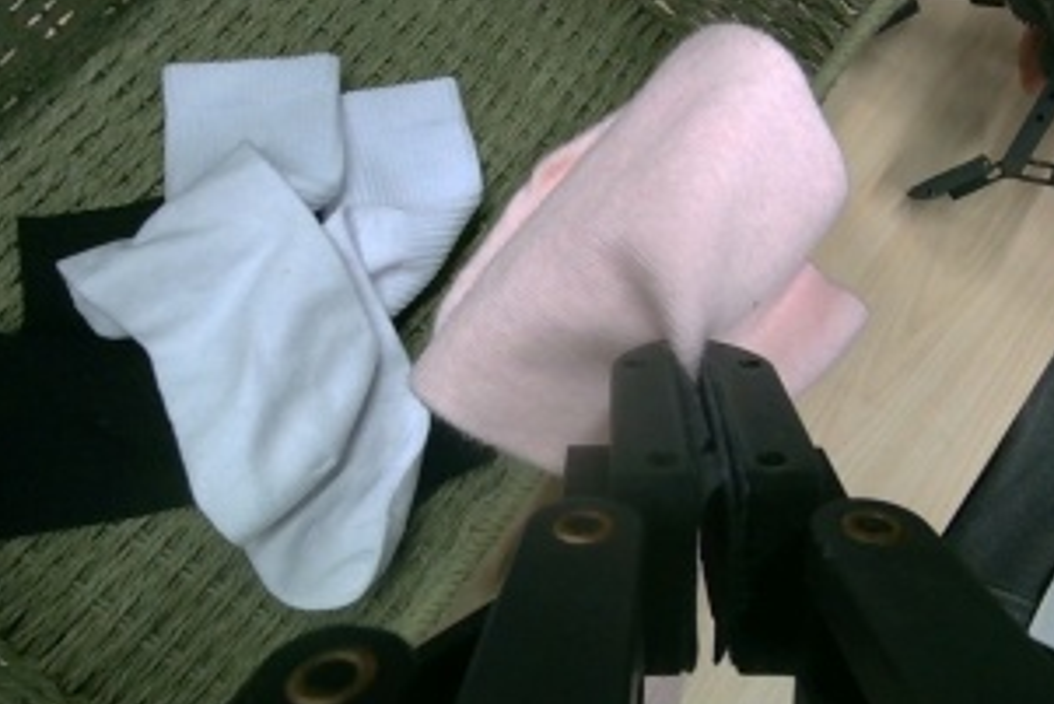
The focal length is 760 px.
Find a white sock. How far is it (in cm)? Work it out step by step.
Location: (243, 103)
Edges: (166, 133), (341, 133)
Size in the image = 341 - 166 = 175 px
True size: about 7.0 cm
Distance from the camera = focal length * true size / size in the image = 760 * 7.0 / 175 = 30.4 cm
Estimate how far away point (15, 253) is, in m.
0.29
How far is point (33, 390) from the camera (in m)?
0.27
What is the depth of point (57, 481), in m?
0.28
